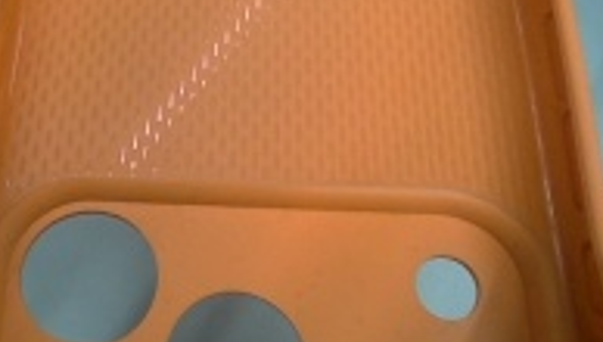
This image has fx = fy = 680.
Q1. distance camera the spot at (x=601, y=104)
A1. 17.9 cm.

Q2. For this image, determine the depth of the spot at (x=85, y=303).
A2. 13.5 cm.

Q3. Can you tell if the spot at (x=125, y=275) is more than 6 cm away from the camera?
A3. Yes.

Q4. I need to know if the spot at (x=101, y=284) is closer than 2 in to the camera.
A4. No.

